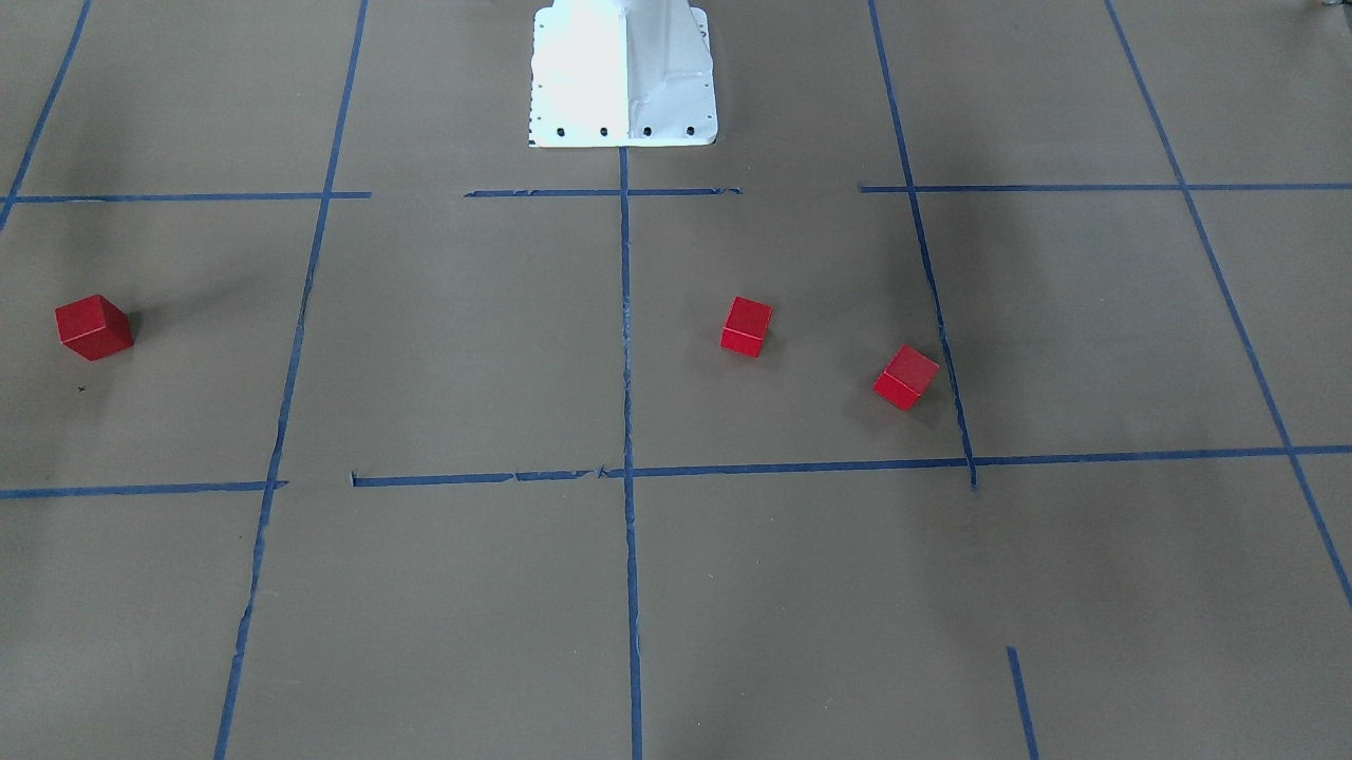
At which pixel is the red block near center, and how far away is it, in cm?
(746, 327), 86.2 cm
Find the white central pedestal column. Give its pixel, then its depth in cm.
(604, 72), 100.2 cm
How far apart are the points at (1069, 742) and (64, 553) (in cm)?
106.5
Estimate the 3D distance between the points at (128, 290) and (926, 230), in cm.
102.8
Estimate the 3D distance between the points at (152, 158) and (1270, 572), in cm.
147.3
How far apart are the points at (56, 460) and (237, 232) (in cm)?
33.5
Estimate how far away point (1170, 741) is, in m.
0.75
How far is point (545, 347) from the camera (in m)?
0.90
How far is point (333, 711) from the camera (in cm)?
72.4
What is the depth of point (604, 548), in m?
0.80
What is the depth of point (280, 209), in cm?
96.3
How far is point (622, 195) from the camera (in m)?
1.00
